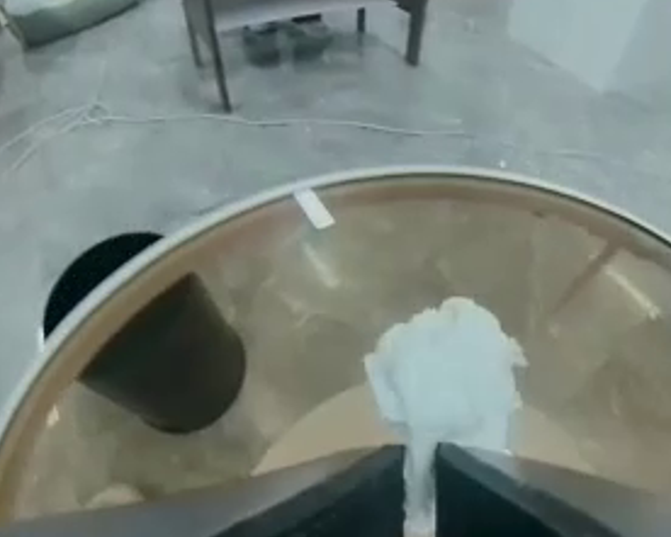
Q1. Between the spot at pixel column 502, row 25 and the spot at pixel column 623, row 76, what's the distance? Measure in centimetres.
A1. 77.6 centimetres.

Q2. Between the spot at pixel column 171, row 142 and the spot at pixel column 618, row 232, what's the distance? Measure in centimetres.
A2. 111.6 centimetres.

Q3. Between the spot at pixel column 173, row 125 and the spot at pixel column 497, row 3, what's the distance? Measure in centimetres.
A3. 217.9 centimetres.

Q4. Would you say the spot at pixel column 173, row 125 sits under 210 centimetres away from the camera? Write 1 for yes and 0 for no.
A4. 1

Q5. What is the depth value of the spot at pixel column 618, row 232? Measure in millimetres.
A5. 228 millimetres.

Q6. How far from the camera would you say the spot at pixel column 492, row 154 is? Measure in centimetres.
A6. 96.4 centimetres.

